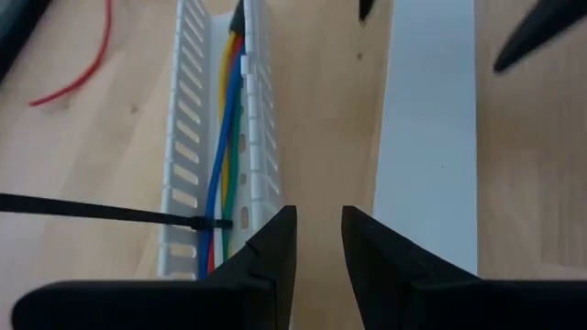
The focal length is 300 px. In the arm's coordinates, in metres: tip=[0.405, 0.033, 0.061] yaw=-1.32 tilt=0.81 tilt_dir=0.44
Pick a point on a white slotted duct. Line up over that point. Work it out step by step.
White slotted duct: pixel (183, 119)
Going straight down, the gripper lands at: (336, 248)
Gap right in the image ≈ -0.091 m
Gap up in the image ≈ 0.080 m
Image right, in the arm's axes = (cos(yaw), sin(yaw)) = (cos(-1.32), sin(-1.32)) = (0.248, -0.969)
Image up, in the arm's axes = (-sin(yaw), cos(yaw)) = (0.969, 0.248)
Move = gap right * image right + gap up * image up = -0.091 * (0.248, -0.969) + 0.080 * (0.969, 0.248) = (0.055, 0.108) m
New position = tip + move = (0.405, 0.033) + (0.055, 0.108) = (0.460, 0.141) m
Distance to move = sqrt(0.055^2 + 0.108^2) = 0.121 m
Lined up before moving (within 0.02 m)? 0.121 >= 0.02, so no
